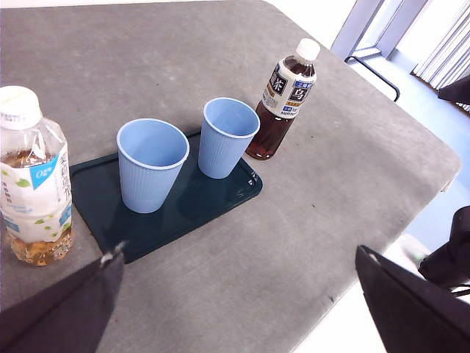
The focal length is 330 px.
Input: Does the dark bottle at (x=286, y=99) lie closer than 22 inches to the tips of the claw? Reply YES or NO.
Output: YES
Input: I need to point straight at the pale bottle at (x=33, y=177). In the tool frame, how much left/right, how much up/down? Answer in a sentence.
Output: Move the gripper 6.4 inches left and 0.8 inches down.
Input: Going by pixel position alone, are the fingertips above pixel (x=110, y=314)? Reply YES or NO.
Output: YES.
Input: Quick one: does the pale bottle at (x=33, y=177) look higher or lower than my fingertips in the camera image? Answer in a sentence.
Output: In the camera image, the pale bottle at (x=33, y=177) appears higher than the fingertips.
